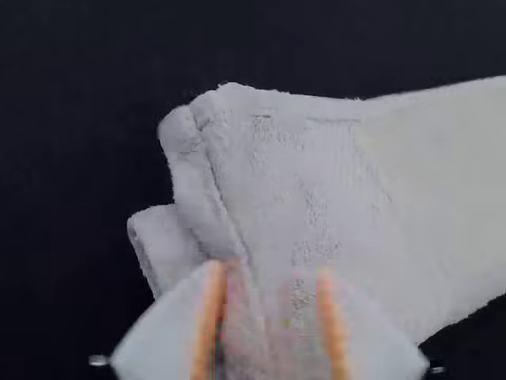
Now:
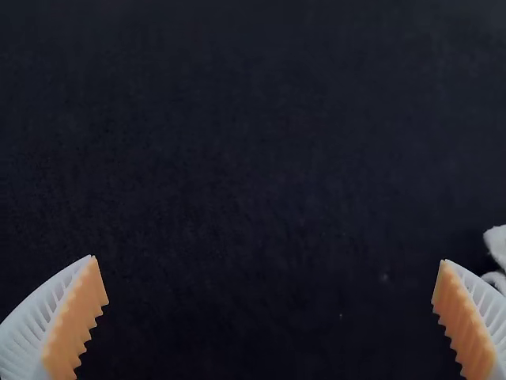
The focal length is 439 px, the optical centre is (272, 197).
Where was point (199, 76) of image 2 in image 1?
out of view
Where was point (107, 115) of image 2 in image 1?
out of view
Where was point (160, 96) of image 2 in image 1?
out of view
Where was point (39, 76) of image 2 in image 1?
out of view
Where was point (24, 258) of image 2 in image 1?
out of view
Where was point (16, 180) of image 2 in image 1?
out of view
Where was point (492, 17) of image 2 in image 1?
out of view
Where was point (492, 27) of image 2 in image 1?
out of view
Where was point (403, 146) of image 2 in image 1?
out of view
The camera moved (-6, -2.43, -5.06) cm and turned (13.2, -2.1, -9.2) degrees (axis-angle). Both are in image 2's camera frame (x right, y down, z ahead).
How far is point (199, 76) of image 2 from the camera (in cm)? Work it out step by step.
Match in image 1: out of view, so can't triangulate
Depth ≈ 27.1 cm
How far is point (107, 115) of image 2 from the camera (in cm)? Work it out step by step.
Match in image 1: out of view, so can't triangulate
Depth ≈ 23.6 cm
